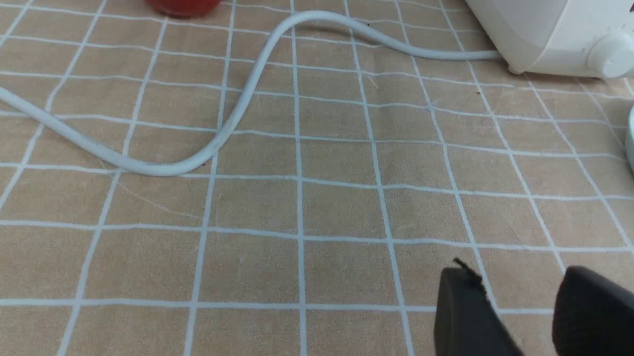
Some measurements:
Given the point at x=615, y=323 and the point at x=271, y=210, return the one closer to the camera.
point at x=615, y=323
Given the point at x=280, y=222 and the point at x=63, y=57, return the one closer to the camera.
point at x=280, y=222
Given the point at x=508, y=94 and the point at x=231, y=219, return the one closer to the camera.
point at x=231, y=219
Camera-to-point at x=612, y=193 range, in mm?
306
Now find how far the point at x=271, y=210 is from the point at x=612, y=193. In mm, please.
217
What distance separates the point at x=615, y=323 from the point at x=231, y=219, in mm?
174
